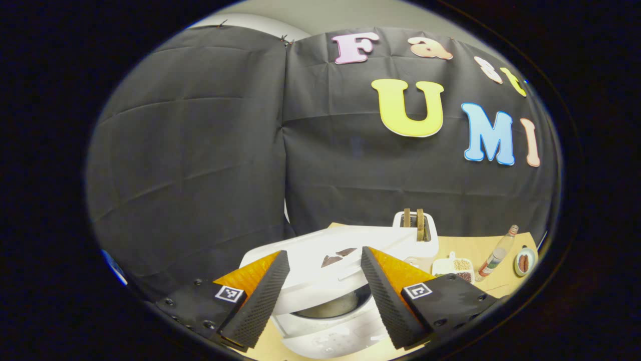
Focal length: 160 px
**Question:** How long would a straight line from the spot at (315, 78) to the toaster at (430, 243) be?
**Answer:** About 101.5 centimeters.

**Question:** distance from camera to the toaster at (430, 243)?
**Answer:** About 32.3 centimeters.

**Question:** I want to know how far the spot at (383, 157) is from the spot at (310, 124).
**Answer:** About 43.5 centimeters.

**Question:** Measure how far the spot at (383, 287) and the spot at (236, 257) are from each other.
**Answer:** About 93.6 centimeters.

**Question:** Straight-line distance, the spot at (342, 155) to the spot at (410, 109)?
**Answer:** About 41.9 centimeters.

